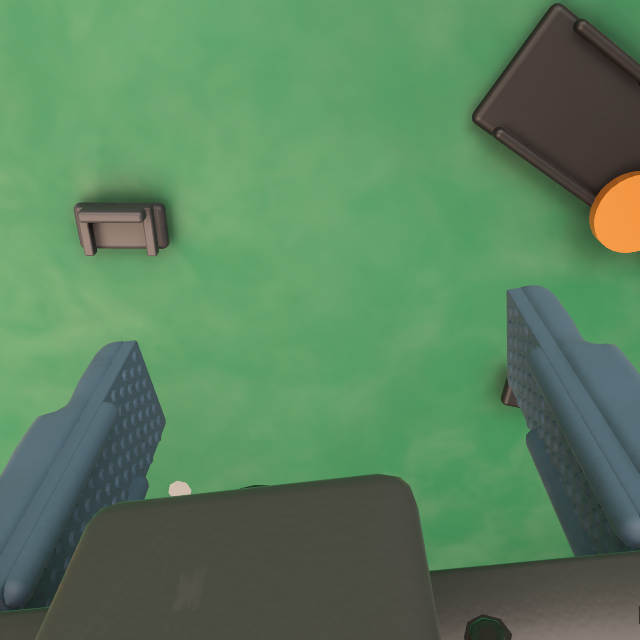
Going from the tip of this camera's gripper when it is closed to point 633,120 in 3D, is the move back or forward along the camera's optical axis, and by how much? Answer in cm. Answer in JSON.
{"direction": "forward", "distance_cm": 12.2}

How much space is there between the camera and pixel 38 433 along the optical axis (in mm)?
124

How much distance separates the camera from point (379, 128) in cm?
28.8

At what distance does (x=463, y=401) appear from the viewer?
368 mm

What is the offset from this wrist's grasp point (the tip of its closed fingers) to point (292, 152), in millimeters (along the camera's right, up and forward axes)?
(-15, 93, 136)

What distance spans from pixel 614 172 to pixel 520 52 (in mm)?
77

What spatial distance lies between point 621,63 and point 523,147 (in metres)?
0.053

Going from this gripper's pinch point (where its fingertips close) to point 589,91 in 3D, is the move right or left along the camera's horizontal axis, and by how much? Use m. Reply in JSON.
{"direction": "right", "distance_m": 0.123}

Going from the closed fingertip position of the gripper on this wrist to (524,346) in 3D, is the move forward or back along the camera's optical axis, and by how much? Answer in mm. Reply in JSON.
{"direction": "back", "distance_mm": 24}

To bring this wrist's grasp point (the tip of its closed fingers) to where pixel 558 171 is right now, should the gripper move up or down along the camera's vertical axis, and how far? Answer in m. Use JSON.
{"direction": "up", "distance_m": 0.082}

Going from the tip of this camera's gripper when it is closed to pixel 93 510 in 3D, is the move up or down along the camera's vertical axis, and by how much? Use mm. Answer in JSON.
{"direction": "down", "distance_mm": 29}

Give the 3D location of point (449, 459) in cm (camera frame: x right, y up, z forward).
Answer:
(8.5, -9.2, 39.0)

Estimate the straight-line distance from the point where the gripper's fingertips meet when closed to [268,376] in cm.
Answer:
20.4

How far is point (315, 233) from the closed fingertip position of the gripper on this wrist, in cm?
16.6

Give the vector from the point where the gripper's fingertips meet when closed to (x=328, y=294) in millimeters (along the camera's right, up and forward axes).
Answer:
(3, 25, 174)

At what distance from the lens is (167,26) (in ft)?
0.874

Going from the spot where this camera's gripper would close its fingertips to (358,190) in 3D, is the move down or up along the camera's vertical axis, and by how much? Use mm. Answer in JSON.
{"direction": "up", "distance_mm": 77}

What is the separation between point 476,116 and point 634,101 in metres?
0.073

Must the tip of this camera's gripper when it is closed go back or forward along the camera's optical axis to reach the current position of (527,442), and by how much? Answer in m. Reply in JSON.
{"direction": "back", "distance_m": 0.024}

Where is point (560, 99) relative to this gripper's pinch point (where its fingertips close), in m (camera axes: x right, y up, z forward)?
(0.110, 0.113, 0.117)
